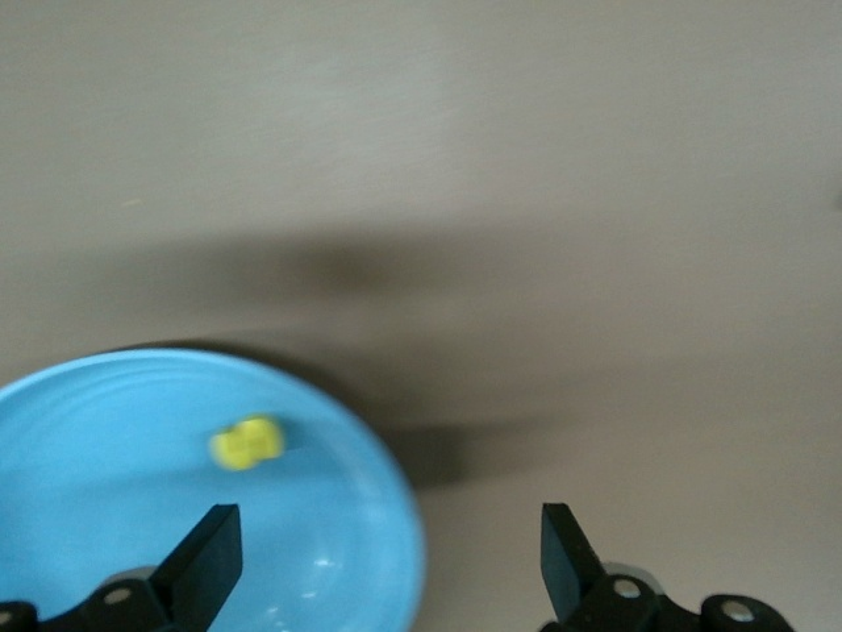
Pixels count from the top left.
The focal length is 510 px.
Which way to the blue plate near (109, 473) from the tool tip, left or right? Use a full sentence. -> To bring the tool in line with the blue plate, nudge it left.
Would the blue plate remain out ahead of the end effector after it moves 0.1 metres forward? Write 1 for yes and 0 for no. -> 0
